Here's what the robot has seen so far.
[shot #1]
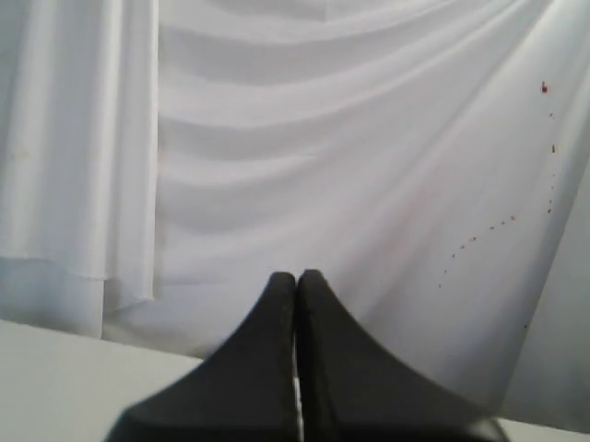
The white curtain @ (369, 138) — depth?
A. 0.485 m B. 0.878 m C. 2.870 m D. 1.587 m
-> B.
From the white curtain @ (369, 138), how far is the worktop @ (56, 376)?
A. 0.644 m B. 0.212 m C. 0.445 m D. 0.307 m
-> A.
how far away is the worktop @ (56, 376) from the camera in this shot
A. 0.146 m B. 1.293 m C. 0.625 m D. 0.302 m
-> C.
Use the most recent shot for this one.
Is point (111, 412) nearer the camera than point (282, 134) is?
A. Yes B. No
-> A.
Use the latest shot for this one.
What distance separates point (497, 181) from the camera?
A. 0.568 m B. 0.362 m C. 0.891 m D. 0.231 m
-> C.
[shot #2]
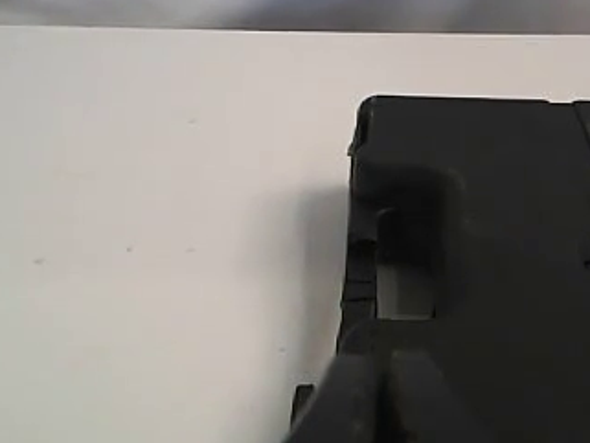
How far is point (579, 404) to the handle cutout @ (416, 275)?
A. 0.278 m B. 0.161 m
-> B.
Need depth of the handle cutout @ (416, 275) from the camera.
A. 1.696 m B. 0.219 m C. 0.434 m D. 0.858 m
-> C.
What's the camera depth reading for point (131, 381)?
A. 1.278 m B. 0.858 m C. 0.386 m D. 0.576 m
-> C.
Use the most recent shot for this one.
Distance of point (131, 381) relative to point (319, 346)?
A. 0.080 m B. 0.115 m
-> A.
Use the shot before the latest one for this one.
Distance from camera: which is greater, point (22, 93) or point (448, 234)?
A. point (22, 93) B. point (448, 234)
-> B.
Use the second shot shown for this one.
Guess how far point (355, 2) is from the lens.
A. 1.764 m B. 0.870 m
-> B.
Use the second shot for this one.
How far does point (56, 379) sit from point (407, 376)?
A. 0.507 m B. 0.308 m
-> B.
